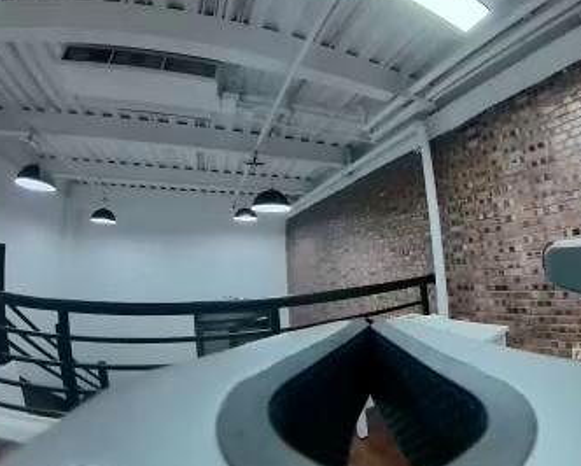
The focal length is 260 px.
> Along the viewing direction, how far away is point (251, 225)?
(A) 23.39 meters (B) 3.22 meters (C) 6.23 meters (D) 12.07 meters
C
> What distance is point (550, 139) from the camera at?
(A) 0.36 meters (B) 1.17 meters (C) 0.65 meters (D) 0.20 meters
B
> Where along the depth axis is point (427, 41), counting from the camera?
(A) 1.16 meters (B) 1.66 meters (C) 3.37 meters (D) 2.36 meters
B
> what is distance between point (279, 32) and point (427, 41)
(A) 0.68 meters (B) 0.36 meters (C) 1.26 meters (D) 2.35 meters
C
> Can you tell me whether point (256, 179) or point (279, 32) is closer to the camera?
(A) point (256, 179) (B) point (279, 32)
B
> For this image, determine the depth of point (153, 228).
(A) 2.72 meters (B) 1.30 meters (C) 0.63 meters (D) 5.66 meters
D
